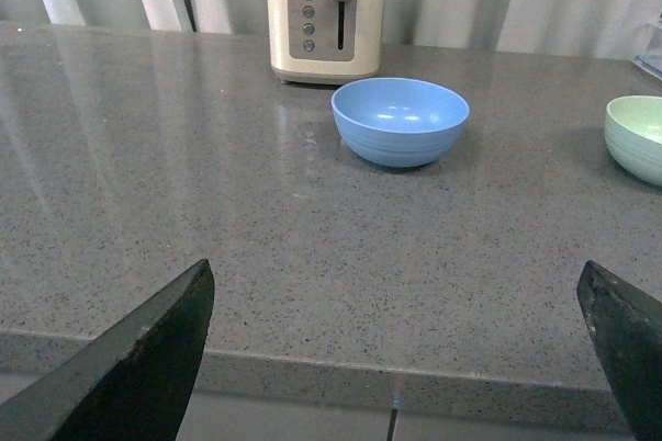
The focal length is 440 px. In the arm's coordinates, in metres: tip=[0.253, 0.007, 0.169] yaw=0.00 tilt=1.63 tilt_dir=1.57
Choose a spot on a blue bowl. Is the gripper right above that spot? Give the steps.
Blue bowl: pixel (401, 122)
Spot straight below the gripper: below the picture
Error right in the picture ~ 0.051 m
Error up in the picture ~ 0.391 m
Picture right, in the arm's axes = (cos(yaw), sin(yaw)) = (cos(0.00), sin(0.00)) = (1.000, 0.000)
Picture up, in the arm's axes = (-sin(yaw), cos(yaw)) = (0.000, 1.000)
Move = error right * picture right + error up * picture up = 0.051 * (1.000, 0.000) + 0.391 * (0.000, 1.000) = (0.051, 0.391) m
Target = tip + move = (0.253, 0.007) + (0.051, 0.391) = (0.304, 0.398) m
Distance to move = sqrt(0.051**2 + 0.391**2) = 0.394 m
Lined up (within 0.02 m)? 0.394 >= 0.02, so no
